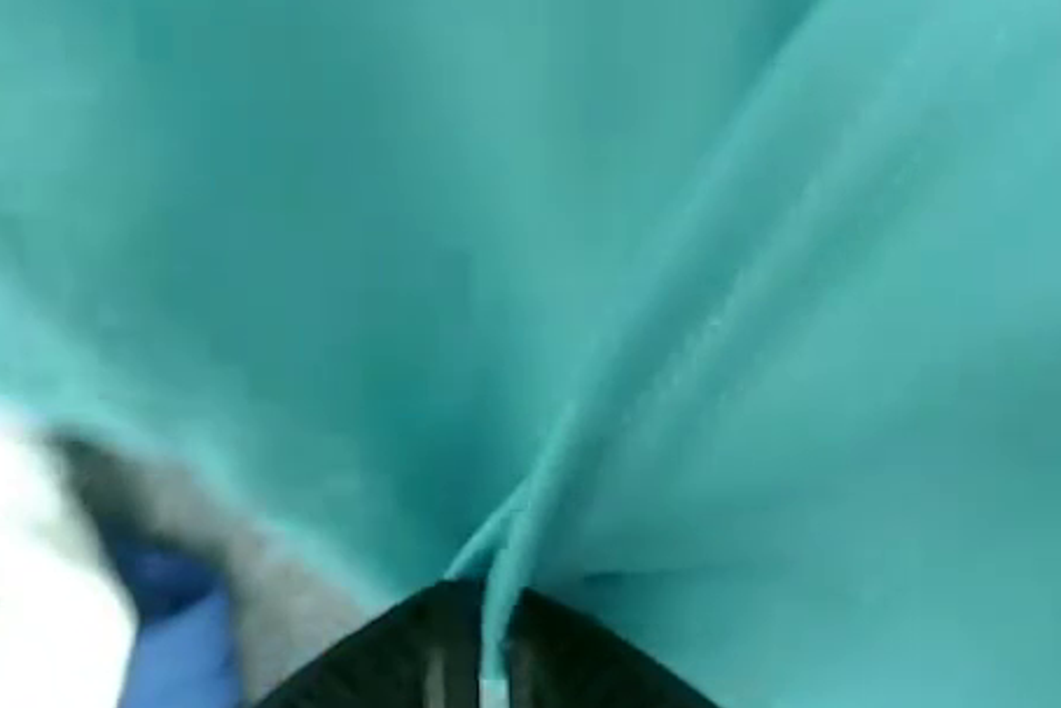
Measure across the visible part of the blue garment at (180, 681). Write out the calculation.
Actual span ~ 1.4 cm
Opposite edges: (128, 682), (240, 681)
Span in the image = sqrt((240 - 128)**2 + (682 - 681)**2) = 112 px
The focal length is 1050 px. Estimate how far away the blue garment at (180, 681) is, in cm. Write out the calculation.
Distance from the camera = focal length * actual span / span in the image = 1050 * 1.4 / 112 = 13.1 cm
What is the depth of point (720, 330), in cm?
12.1
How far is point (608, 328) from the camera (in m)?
0.12
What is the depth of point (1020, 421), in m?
0.13
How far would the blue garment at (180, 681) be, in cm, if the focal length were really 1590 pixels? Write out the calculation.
Distance from the camera = focal length * actual span / span in the image = 1590 * 1.4 / 112 = 19.9 cm
